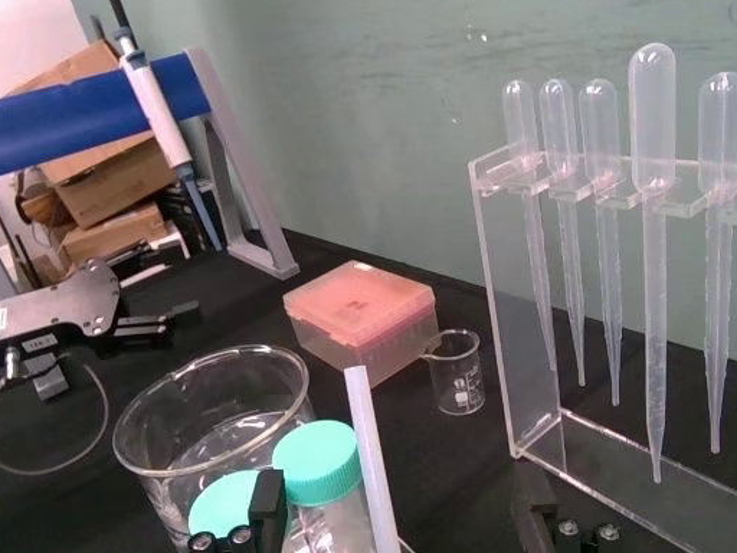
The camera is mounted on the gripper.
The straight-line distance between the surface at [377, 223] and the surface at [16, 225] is 1918 millimetres.
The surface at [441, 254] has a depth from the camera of 1048 millimetres.
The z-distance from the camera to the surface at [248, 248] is 766 millimetres.
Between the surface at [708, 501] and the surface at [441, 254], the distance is 781 millimetres.
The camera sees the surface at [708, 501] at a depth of 283 millimetres.
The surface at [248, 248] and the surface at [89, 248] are 1152 millimetres apart.
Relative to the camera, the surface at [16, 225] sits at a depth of 2364 millimetres.
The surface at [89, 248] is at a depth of 1697 millimetres.
